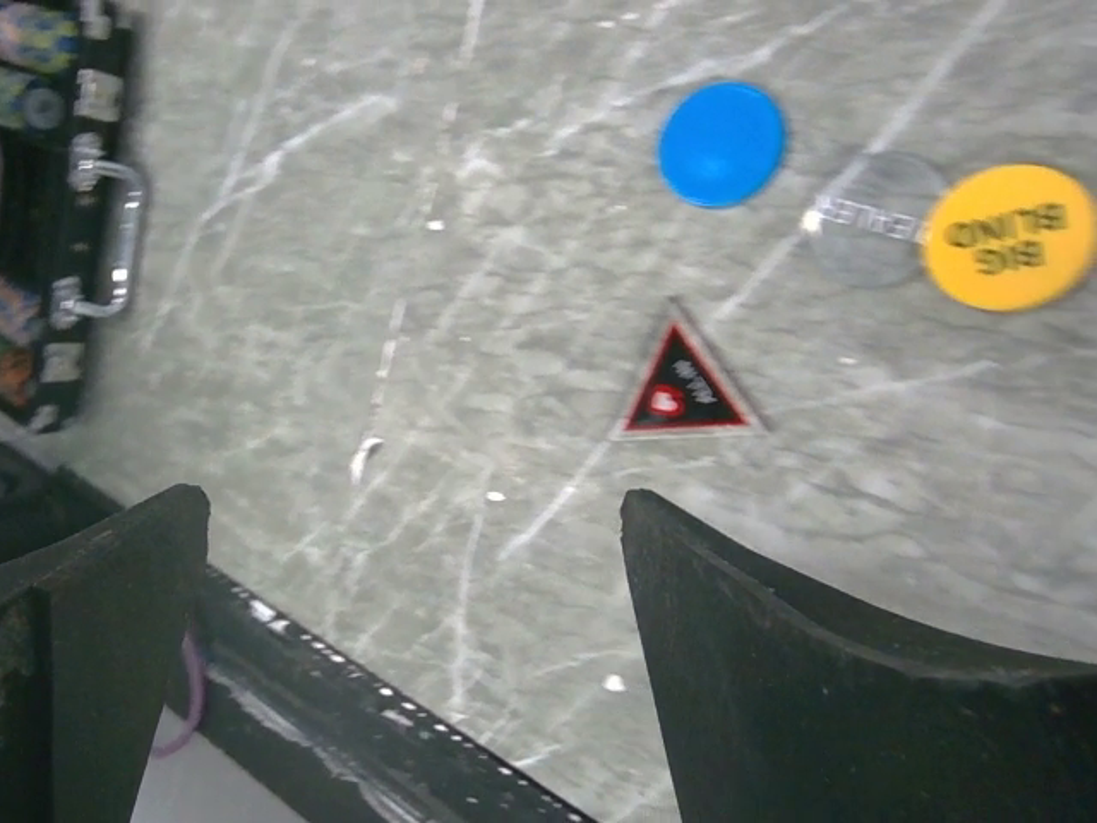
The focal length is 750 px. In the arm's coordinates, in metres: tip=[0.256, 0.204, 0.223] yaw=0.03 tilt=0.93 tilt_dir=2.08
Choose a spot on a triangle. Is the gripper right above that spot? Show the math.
Triangle: at (681, 386)
Going straight down, the gripper lands at: (684, 417)
Error right in the picture ≈ -0.002 m
Error up in the picture ≈ 0.014 m
Picture right, in the arm's axes = (cos(yaw), sin(yaw)) = (cos(0.03), sin(0.03)) = (1.000, 0.030)
Picture up, in the arm's axes = (-sin(yaw), cos(yaw)) = (-0.030, 1.000)
Move = error right × picture right + error up × picture up = -0.002 × (1.000, 0.030) + 0.014 × (-0.030, 1.000) = (-0.002, 0.014) m
Target = tip + move = (0.256, 0.204) + (-0.002, 0.014) = (0.254, 0.218) m
Distance to move = √((-0.002)² + 0.014²) = 0.014 m
Lined up (within 0.02 m)? 0.014 < 0.02, so yes
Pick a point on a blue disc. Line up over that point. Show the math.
Blue disc: at (722, 144)
Going straight down, the gripper lands at: (684, 417)
Error right in the picture ≈ 0.015 m
Error up in the picture ≈ 0.115 m
Picture right, in the arm's axes = (cos(yaw), sin(yaw)) = (cos(0.03), sin(0.03)) = (1.000, 0.030)
Picture up, in the arm's axes = (-sin(yaw), cos(yaw)) = (-0.030, 1.000)
Move = error right × picture right + error up × picture up = 0.015 × (1.000, 0.030) + 0.115 × (-0.030, 1.000) = (0.012, 0.115) m
Target = tip + move = (0.256, 0.204) + (0.012, 0.115) = (0.268, 0.319) m
Distance to move = √(0.012² + 0.115²) = 0.116 m
Lined up already (within 0.02 m)? 0.116 ≥ 0.02, so no
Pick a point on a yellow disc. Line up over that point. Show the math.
Yellow disc: at (1013, 239)
Going straight down, the gripper lands at: (684, 417)
Error right in the picture ≈ 0.114 m
Error up in the picture ≈ 0.069 m
Picture right, in the arm's axes = (cos(yaw), sin(yaw)) = (cos(0.03), sin(0.03)) = (1.000, 0.030)
Picture up, in the arm's axes = (-sin(yaw), cos(yaw)) = (-0.030, 1.000)
Move = error right × picture right + error up × picture up = 0.114 × (1.000, 0.030) + 0.069 × (-0.030, 1.000) = (0.112, 0.072) m
Target = tip + move = (0.256, 0.204) + (0.112, 0.072) = (0.368, 0.276) m
Distance to move = √(0.112² + 0.072²) = 0.133 m
Lined up already (within 0.02 m)? 0.133 ≥ 0.02, so no
